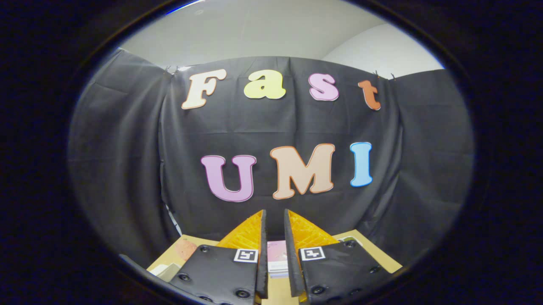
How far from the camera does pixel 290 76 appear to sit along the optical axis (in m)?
0.754

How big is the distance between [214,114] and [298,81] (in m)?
0.582

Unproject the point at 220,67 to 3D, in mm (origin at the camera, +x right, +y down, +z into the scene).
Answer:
(-389, -746, 736)

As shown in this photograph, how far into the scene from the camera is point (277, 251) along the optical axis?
0.523 m

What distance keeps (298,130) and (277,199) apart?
46.7 centimetres

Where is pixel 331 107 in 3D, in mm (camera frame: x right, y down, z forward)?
(356, -365, 779)

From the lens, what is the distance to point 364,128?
2.607 feet

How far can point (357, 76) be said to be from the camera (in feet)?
2.583

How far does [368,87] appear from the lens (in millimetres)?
769

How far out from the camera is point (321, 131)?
0.772 m

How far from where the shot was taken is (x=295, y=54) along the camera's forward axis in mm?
1062

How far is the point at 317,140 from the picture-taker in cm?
76.9

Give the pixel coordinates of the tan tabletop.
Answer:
(373, 254)

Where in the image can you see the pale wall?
[271, 34]

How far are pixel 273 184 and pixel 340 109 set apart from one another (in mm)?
684

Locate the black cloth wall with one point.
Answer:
[127, 169]

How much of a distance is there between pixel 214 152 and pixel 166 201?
552 millimetres
